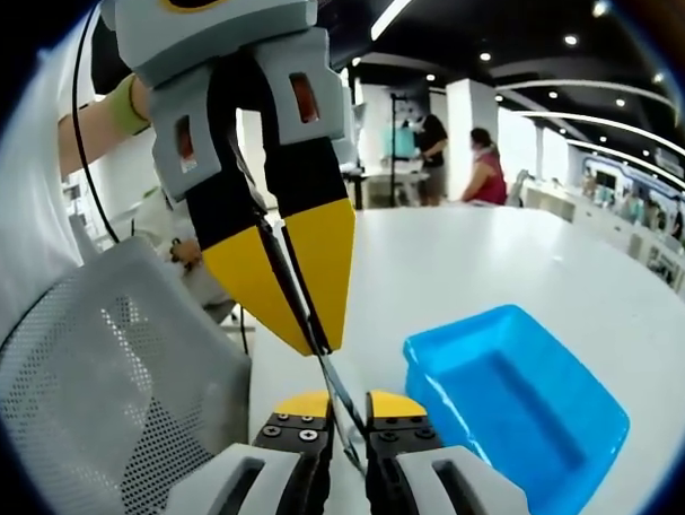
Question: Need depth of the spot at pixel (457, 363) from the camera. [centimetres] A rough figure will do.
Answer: 17 cm

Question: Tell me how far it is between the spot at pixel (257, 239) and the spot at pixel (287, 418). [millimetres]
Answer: 63 mm

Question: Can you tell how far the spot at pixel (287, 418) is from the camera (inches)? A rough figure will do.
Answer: 3 in

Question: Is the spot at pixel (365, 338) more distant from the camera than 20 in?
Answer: no

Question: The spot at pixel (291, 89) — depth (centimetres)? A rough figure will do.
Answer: 6 cm

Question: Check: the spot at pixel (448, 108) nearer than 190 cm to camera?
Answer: no

